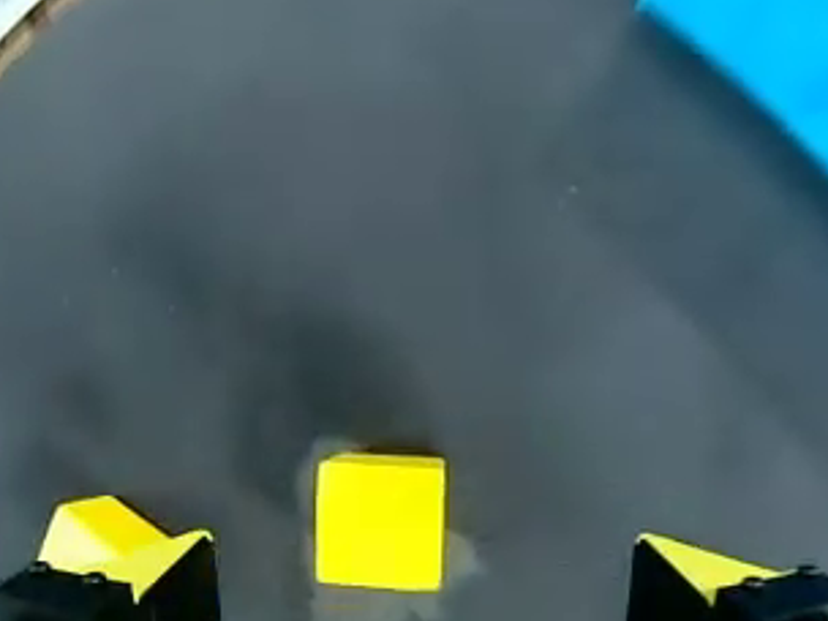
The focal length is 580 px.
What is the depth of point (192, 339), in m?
0.17
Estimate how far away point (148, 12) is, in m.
0.19
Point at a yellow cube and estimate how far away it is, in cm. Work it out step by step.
Location: (379, 499)
Edges: (316, 519), (443, 523)
Apparent size = √((443 − 316)² + (523 − 519)²) = 127 px
True size ≈ 3.0 cm
Depth = focal length × true size ÷ apparent size = 580 × 3.0 ÷ 127 = 13.7 cm
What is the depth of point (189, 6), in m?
0.19
